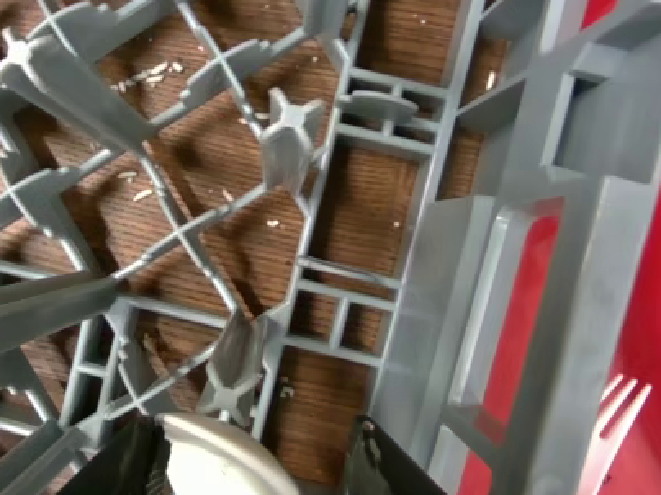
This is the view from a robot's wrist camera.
<question>Guess how far point (33, 92) is from the lens.
[A] 196 mm
[B] 26 mm
[C] 51 mm
[D] 100 mm</question>
<answer>D</answer>
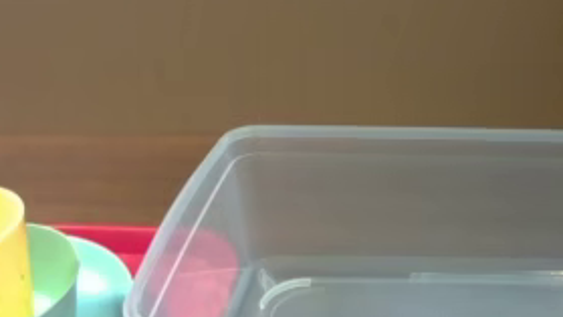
<question>Guess how far point (493, 184) is from the lens.
[A] 381 mm
[B] 685 mm</question>
<answer>A</answer>
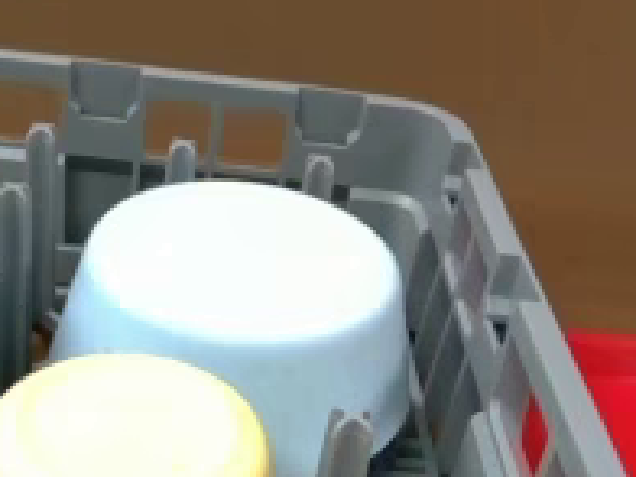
<question>Guess how far point (157, 413) is from the lens.
[A] 210 mm
[B] 439 mm</question>
<answer>A</answer>
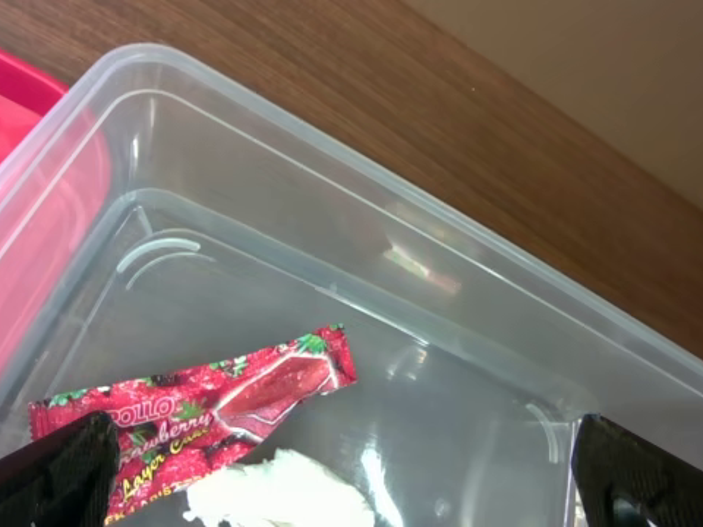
<question>Guess how far point (426, 412) is from the lens.
[A] 68 mm
[B] 263 mm
[C] 35 mm
[D] 134 mm</question>
<answer>B</answer>
